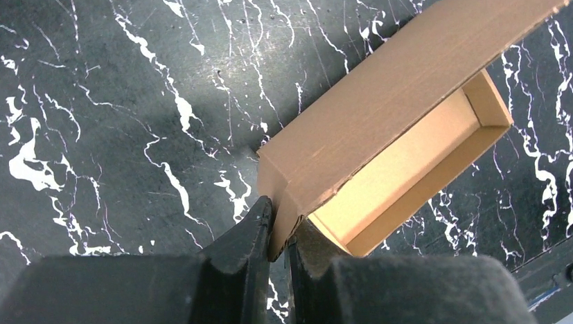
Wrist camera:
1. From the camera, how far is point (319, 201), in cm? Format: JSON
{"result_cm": 9.8}
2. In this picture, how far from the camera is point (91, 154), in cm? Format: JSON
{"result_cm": 23.6}
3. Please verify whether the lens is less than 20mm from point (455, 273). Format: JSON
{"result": false}
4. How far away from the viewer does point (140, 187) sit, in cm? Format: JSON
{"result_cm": 25.1}
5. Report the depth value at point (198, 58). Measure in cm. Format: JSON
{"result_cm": 24.1}
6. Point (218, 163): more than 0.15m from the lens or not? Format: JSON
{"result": true}
